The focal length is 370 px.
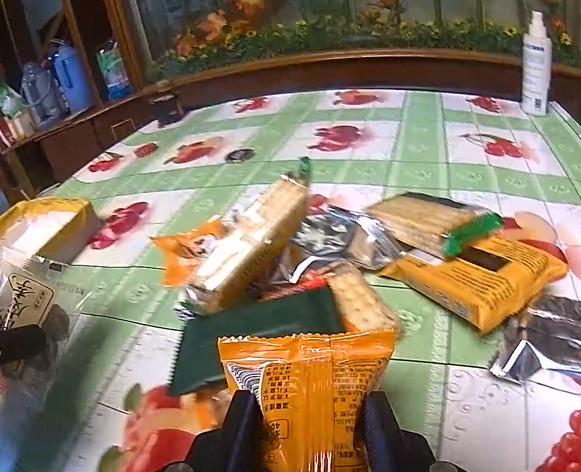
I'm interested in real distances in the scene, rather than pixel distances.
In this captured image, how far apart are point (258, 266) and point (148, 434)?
0.386ft

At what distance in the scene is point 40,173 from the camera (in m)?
1.910

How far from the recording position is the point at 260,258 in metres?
0.214

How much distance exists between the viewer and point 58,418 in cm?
19.3

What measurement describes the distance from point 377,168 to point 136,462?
338 millimetres

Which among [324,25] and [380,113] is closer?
[380,113]

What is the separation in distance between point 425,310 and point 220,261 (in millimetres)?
125

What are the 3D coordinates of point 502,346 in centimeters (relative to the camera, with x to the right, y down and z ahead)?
(12.1, 5.9, 18.1)

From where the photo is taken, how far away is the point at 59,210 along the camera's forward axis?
41.6 cm

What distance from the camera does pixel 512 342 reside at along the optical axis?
0.531ft

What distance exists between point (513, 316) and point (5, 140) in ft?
7.819

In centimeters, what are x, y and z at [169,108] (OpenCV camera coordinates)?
(-24.2, -26.5, 69.9)

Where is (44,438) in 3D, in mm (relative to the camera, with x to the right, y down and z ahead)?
(-166, 123, 180)

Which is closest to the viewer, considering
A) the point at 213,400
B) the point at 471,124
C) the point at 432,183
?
the point at 213,400

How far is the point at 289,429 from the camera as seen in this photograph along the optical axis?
0.098 m

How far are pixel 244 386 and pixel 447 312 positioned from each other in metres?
0.147

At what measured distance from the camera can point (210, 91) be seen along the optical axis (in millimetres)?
1397

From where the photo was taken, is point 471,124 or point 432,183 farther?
point 471,124

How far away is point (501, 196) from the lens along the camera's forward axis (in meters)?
0.306

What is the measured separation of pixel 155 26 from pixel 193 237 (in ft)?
4.893

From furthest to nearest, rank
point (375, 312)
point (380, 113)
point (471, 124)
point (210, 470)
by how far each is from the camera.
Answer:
point (380, 113) → point (471, 124) → point (375, 312) → point (210, 470)

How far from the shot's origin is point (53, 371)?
0.649 ft

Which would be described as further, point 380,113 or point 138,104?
point 138,104
